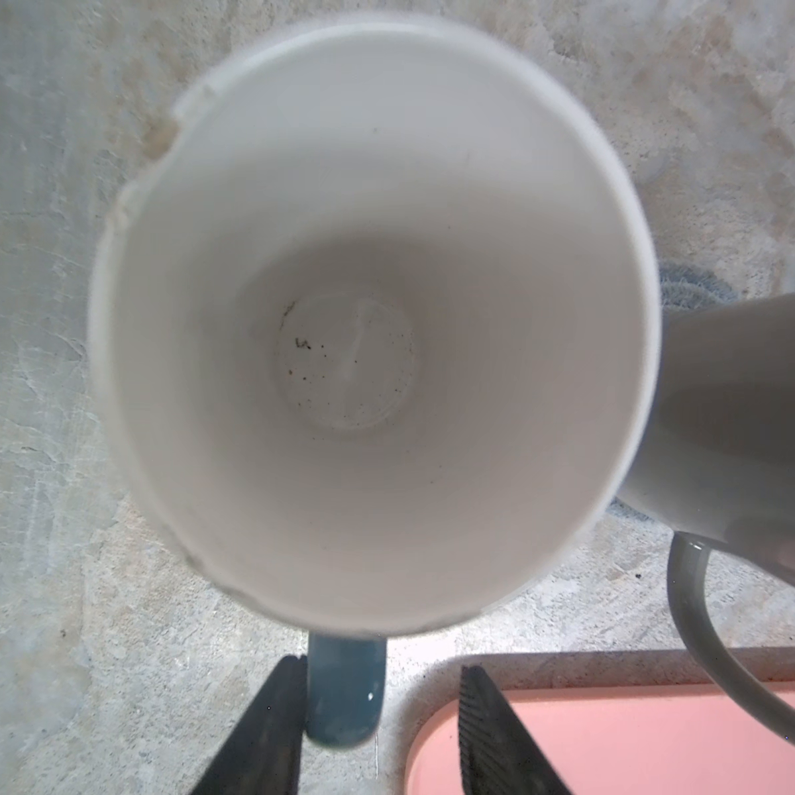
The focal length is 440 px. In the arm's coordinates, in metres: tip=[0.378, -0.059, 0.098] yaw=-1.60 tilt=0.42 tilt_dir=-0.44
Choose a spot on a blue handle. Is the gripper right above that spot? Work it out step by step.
Blue handle: at (345, 688)
Going straight down, the gripper lands at: (387, 669)
Offset right in the image ≈ -0.010 m
Offset up in the image ≈ 0.006 m, after correcting for the viewing angle (in raw pixels, the point is below the landing spot)
Image right, in the arm's axes = (cos(yaw), sin(yaw)) = (cos(-1.60), sin(-1.60)) = (-0.029, -1.000)
Image up, in the arm's axes = (-sin(yaw), cos(yaw)) = (1.000, -0.029)
Move = offset right · image right + offset up · image up = -0.010 · (-0.029, -1.000) + 0.006 · (1.000, -0.029) = (0.006, 0.010) m
Goal = tip + move = (0.378, -0.059) + (0.006, 0.010) = (0.384, -0.049) m
Distance to move = √(0.006² + 0.010²) = 0.012 m
Lined up (within 0.02 m)? 0.012 < 0.02, so yes
